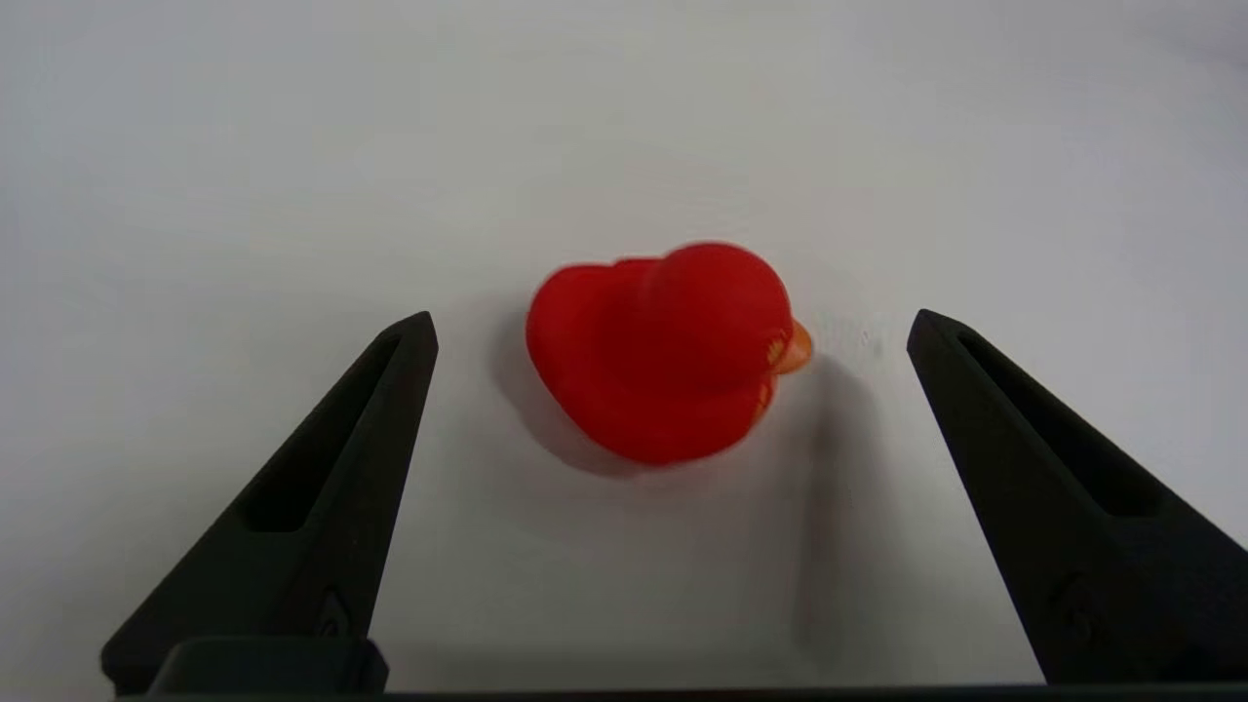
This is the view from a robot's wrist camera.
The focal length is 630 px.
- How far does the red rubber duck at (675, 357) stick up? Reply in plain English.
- I'd say 4.0 cm.
